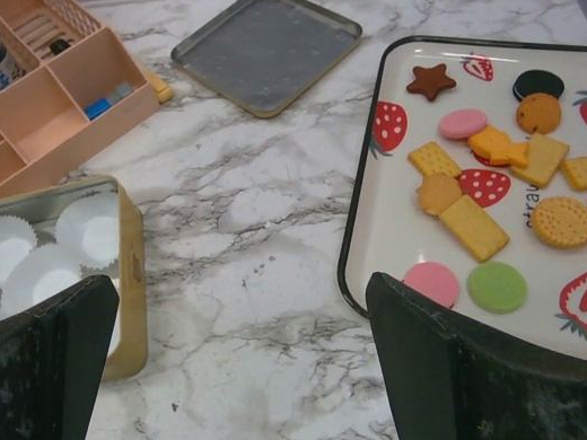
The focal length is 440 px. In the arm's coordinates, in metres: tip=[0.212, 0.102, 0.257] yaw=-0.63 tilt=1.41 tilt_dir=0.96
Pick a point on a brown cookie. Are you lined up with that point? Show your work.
Brown cookie: pixel (540, 111)
Spot straight below the gripper: (292, 406)
Offset right in the image ≈ 0.265 m
Offset up in the image ≈ 0.264 m
Image right, in the arm's axes = (cos(yaw), sin(yaw)) = (cos(-0.63), sin(-0.63)) = (0.808, -0.589)
Image up, in the arm's axes = (-sin(yaw), cos(yaw)) = (0.589, 0.808)
Move = offset right * image right + offset up * image up = 0.265 * (0.808, -0.589) + 0.264 * (0.589, 0.808) = (0.370, 0.057) m
Target = tip + move = (0.212, 0.102) + (0.370, 0.057) = (0.582, 0.159) m
Distance to move = sqrt(0.370^2 + 0.057^2) = 0.374 m
Lined up (within 0.02 m)? 0.374 >= 0.02, so no
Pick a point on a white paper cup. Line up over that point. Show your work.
White paper cup: pixel (49, 270)
Spot straight below the gripper: (292, 406)
Offset right in the image ≈ -0.234 m
Offset up in the image ≈ 0.133 m
Image right, in the arm's axes = (cos(yaw), sin(yaw)) = (cos(-0.63), sin(-0.63)) = (0.808, -0.589)
Image up, in the arm's axes = (-sin(yaw), cos(yaw)) = (0.589, 0.808)
Move = offset right * image right + offset up * image up = -0.234 * (0.808, -0.589) + 0.133 * (0.589, 0.808) = (-0.111, 0.245) m
Target = tip + move = (0.212, 0.102) + (-0.111, 0.245) = (0.101, 0.347) m
Distance to move = sqrt((-0.111)^2 + 0.245^2) = 0.269 m
Lined up before moving (within 0.02 m)? 0.269 >= 0.02, so no
